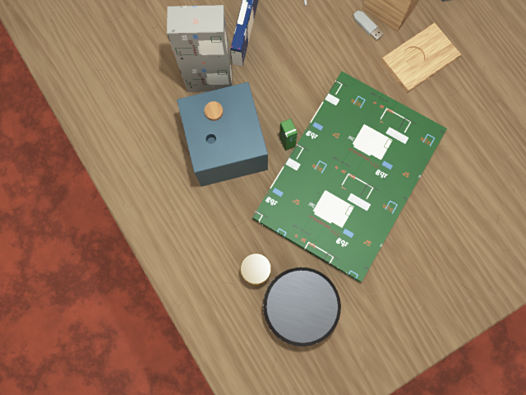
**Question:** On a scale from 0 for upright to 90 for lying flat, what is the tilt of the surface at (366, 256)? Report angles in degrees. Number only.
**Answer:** 90

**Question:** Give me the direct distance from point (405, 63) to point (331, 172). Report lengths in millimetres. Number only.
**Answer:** 168

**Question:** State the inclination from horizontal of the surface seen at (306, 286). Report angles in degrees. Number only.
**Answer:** 0

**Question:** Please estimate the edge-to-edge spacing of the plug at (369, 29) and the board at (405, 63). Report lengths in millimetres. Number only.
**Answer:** 24

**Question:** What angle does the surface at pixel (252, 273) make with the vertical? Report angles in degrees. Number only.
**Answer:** 90

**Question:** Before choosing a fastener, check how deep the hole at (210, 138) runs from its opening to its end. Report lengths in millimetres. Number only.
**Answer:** 12

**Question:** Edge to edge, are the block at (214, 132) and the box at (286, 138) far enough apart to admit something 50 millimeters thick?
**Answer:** no

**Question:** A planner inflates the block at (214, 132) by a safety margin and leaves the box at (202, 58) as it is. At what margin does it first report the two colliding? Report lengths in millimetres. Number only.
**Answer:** 21

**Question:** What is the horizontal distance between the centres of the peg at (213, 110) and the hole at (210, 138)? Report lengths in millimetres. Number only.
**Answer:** 31

